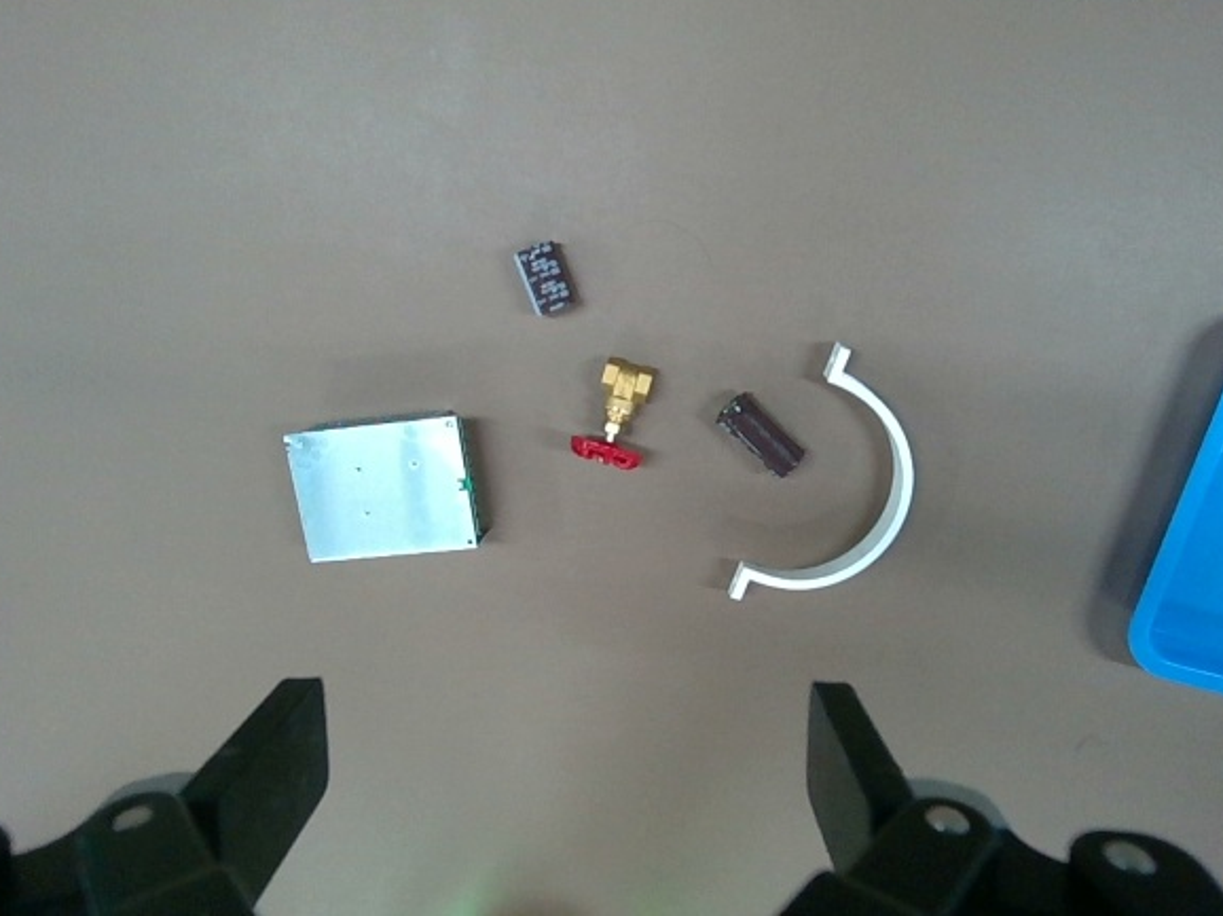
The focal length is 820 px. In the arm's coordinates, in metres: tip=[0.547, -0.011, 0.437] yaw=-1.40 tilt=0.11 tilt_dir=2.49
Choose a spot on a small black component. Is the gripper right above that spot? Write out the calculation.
Small black component: pixel (745, 419)
Going straight down, the gripper lands at: (651, 405)
Error right in the picture ≈ 0.067 m
Error up in the picture ≈ -0.008 m
Picture right, in the arm's axes = (cos(yaw), sin(yaw)) = (cos(-1.40), sin(-1.40)) = (0.170, -0.985)
Picture up, in the arm's axes = (-sin(yaw), cos(yaw)) = (0.985, 0.170)
Move = error right × picture right + error up × picture up = 0.067 × (0.170, -0.985) + (-0.008) × (0.985, 0.170) = (0.004, -0.067) m
Target = tip + move = (0.547, -0.011) + (0.004, -0.067) = (0.551, -0.078) m
Length of the move = √(0.004² + (-0.067)²) = 0.067 m
Lined up (within 0.02 m)? 0.067 ≥ 0.02, so no
